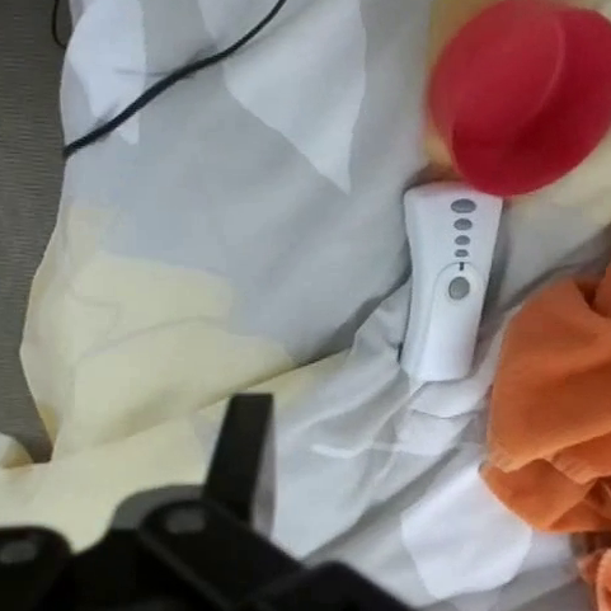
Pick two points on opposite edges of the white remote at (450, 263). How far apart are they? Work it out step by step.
Real size ≈ 13.0 cm
Edge pixels: (448, 379), (453, 182)
Apparent size = √((453 − 448)² + (379 − 182)²) = 197 px
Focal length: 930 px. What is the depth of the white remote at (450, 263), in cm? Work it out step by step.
Depth = focal length × real size ÷ apparent size = 930 × 13.0 ÷ 197 = 61.4 cm
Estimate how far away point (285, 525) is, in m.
0.61
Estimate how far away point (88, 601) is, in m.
0.11
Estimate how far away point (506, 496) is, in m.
0.64
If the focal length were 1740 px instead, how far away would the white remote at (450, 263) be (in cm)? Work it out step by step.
Depth = focal length × real size ÷ apparent size = 1740 × 13.0 ÷ 197 = 114.8 cm
